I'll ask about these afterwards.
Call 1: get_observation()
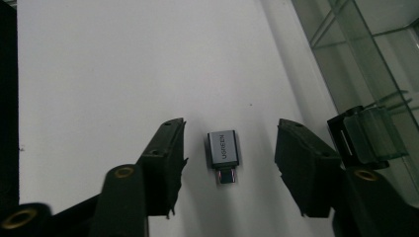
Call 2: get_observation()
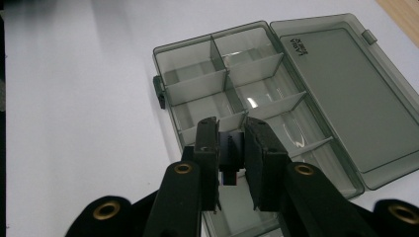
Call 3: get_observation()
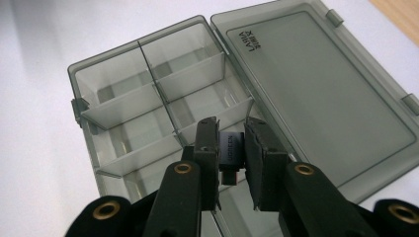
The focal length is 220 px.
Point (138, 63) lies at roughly 21 cm from the camera.
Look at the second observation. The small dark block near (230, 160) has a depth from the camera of 8 cm.
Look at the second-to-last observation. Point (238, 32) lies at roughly 24 cm from the camera.
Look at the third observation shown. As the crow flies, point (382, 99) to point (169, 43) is 21 cm.
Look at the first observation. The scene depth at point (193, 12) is 14 cm.
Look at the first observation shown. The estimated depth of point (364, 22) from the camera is 9 cm.
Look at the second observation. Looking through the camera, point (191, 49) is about 24 cm away.
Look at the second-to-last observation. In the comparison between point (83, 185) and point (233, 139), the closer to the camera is point (233, 139).
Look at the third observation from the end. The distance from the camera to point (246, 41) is 13 cm.
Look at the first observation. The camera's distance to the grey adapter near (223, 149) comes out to 11 cm.
